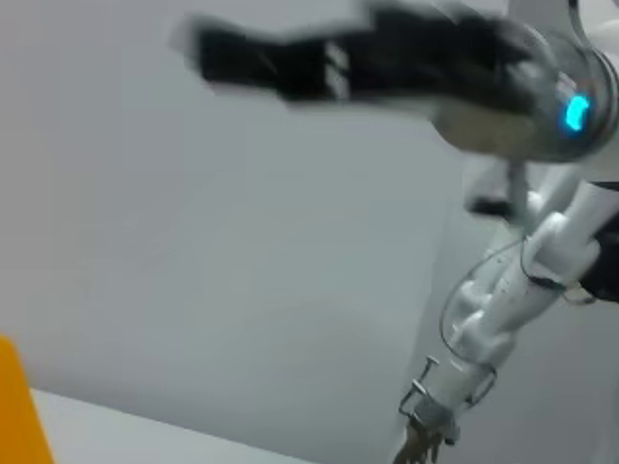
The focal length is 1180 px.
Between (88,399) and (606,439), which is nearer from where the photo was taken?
(88,399)

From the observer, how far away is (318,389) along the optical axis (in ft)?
2.778

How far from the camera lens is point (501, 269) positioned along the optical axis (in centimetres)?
207.8

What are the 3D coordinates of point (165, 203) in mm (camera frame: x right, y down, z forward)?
(-102, -20, 830)

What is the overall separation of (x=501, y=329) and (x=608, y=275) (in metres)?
0.193

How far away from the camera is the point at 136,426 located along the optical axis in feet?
2.584

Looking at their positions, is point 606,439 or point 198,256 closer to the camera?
point 198,256

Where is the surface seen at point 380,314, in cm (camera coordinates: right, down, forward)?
(5.0, 5.9, 83.9)

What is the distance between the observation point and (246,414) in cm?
85.0

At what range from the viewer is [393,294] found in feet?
2.745

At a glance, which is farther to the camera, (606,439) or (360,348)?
(606,439)

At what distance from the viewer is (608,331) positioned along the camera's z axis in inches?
102.30

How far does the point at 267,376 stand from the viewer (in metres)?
0.846

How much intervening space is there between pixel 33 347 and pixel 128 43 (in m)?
0.230

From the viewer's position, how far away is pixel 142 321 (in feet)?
2.765

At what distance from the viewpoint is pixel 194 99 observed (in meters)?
0.820

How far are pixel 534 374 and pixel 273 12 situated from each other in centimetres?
194.4

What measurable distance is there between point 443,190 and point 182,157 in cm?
18.3

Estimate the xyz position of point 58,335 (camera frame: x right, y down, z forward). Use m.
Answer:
(-0.182, 0.075, 0.846)

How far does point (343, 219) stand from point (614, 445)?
4.551 feet

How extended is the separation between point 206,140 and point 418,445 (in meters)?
1.364
